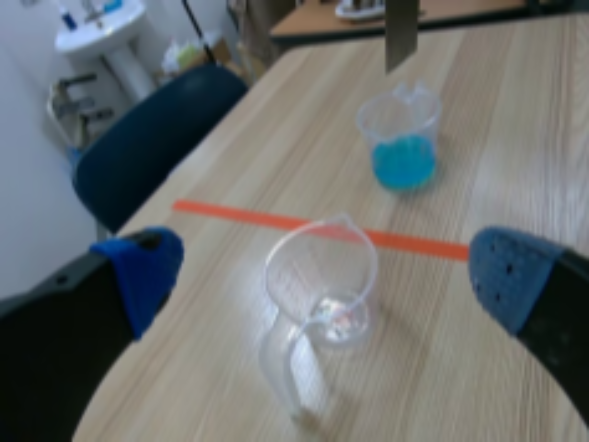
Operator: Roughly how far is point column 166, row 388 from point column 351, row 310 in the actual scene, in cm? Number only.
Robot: 21.4
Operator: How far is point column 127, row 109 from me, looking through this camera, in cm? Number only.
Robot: 244.5
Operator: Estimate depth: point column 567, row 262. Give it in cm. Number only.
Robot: 7.5
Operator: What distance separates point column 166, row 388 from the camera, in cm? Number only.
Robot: 35.4
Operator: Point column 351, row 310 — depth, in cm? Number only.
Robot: 26.5
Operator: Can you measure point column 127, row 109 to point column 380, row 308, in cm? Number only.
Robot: 259.1
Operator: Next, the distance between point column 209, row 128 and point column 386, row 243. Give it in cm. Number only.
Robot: 53.4
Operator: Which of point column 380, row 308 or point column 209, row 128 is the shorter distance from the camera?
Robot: point column 380, row 308
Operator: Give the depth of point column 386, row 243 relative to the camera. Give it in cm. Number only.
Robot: 39.2
